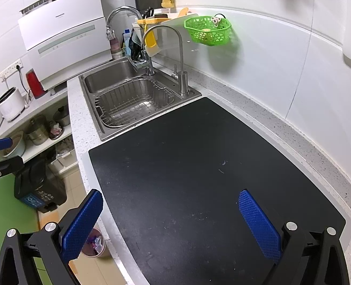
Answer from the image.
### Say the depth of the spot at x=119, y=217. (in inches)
Approximately 12.3 in.

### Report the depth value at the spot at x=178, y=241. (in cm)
Approximately 27.5 cm.

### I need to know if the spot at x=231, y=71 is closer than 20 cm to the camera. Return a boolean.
False

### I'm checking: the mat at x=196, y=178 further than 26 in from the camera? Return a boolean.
False

